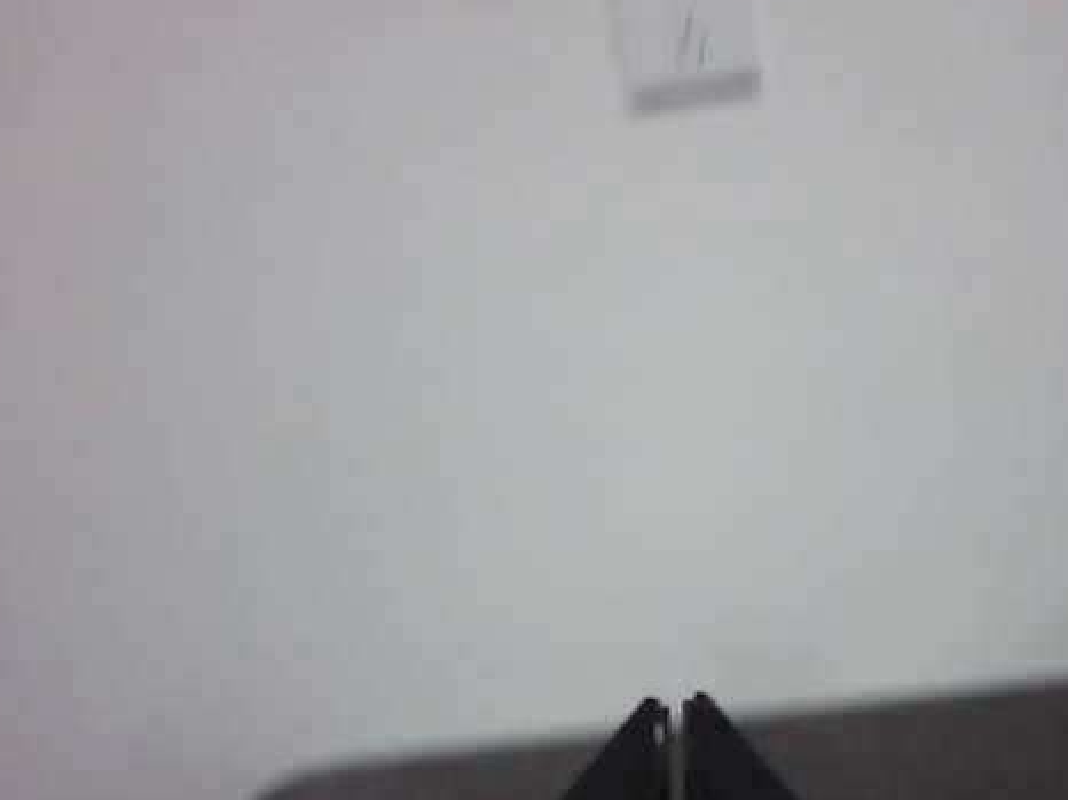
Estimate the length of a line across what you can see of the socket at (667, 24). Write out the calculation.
Physical span ≈ 10.1 cm
Edges: (610, 32), (755, 13)
Span in pixels = √((755 − 610)² + (32 − 13)²) = 146 px
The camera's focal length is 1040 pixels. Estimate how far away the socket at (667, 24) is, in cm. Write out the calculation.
Depth = focal length × physical span / span in pixels = 1040 × 10.1 / 146 = 71.9 cm
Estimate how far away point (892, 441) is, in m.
0.77
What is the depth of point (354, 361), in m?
0.75
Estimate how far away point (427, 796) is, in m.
0.76
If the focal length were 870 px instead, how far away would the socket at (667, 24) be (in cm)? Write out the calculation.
Depth = focal length × physical span / span in pixels = 870 × 10.1 / 146 = 60.2 cm
